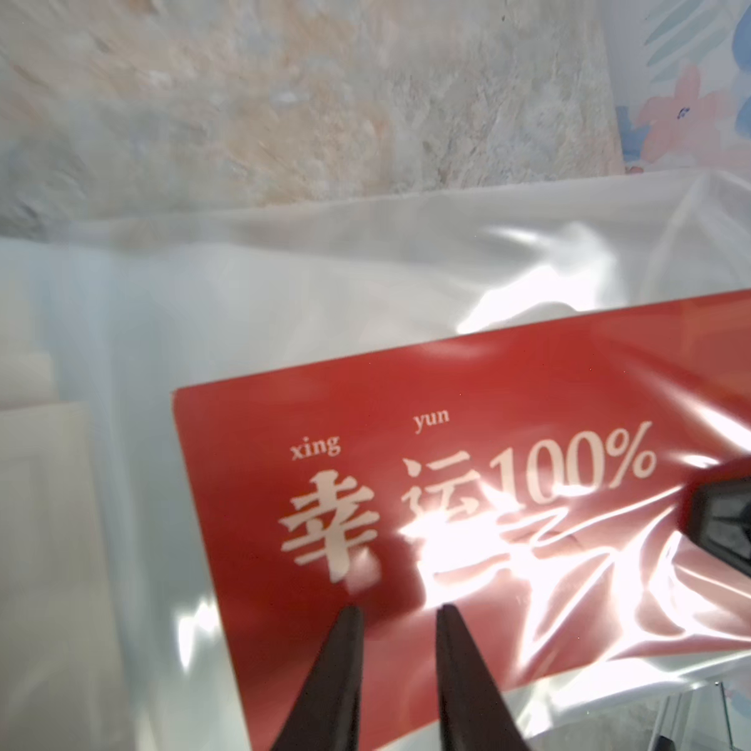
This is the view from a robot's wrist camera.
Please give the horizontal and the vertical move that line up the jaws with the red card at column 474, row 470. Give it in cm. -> Adjust 1.9 centimetres right and 2.0 centimetres up.
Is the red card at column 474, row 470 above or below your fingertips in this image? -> In the image, the red card at column 474, row 470 is above the fingertips.
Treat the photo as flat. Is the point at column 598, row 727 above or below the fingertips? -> The point at column 598, row 727 appears below the fingertips in the photo.
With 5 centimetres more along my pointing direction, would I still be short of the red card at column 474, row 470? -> No
